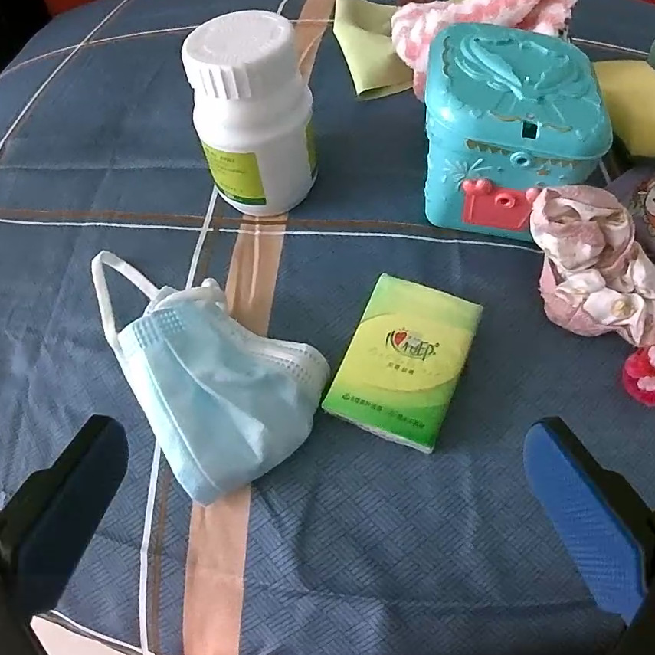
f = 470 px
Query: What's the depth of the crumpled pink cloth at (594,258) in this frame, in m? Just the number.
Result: 0.184
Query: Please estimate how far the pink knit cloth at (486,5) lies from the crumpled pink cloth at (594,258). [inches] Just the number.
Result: 6.1
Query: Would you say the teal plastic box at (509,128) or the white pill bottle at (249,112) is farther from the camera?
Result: white pill bottle
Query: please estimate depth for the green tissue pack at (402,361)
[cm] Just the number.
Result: 18.1
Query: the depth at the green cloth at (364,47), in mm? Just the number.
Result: 288
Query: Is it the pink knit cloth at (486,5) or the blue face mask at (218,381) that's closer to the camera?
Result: blue face mask
